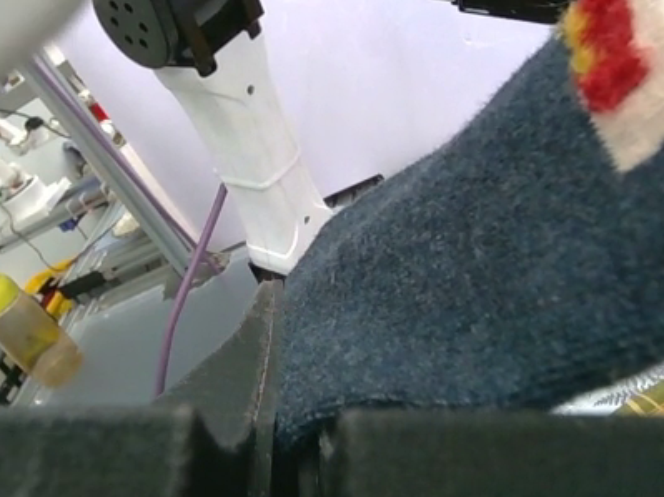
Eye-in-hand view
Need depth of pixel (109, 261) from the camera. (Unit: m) 1.077 m
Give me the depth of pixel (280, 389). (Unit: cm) 8.7 cm
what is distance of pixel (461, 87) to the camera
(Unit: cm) 79.4 cm
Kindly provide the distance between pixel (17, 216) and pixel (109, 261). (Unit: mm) 457 mm
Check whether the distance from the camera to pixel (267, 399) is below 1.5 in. no
